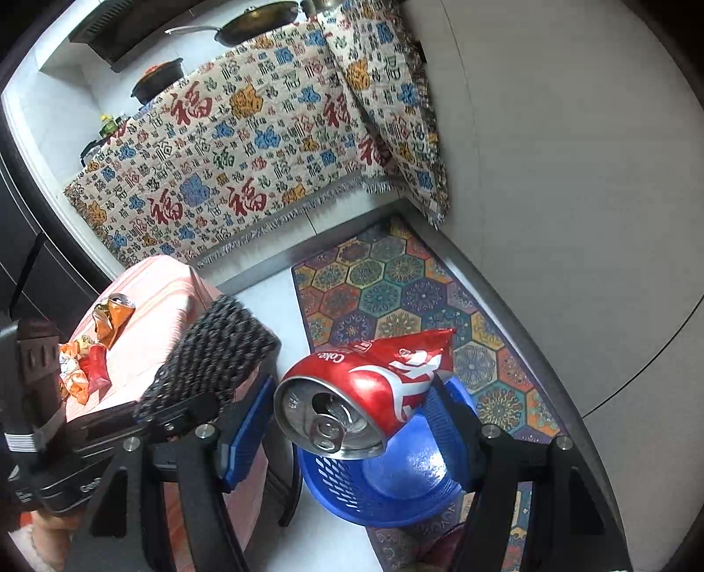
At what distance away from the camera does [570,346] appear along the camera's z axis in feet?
1.131

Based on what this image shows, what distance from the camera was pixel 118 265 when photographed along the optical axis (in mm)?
743

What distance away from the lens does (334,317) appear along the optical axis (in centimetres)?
83.7

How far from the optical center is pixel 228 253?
3.006 ft

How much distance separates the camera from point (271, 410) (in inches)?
4.25

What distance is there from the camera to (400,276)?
0.856 m

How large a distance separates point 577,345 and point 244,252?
3.314ft

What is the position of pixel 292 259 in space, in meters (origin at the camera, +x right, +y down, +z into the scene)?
(-0.212, -0.176, 1.038)

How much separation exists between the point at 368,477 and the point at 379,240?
80.0 centimetres

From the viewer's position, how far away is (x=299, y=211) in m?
0.869

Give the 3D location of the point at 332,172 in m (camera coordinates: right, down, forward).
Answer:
(-0.046, -0.424, 0.796)

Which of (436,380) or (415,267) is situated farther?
(415,267)

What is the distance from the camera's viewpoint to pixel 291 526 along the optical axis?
493 millimetres

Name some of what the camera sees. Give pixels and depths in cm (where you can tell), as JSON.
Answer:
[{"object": "hexagon-patterned mat", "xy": [395, 285], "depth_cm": 83.6}, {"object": "blue slatted basket", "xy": [352, 488]}, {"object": "crushed red Coke can", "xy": [365, 396], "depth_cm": 9.3}, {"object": "striped round table", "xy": [154, 299], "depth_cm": 34.8}]

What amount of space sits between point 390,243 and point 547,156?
2.415 ft

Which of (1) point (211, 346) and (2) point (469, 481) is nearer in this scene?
(2) point (469, 481)

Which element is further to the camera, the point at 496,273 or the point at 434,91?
the point at 496,273

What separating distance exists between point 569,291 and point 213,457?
46.1 cm
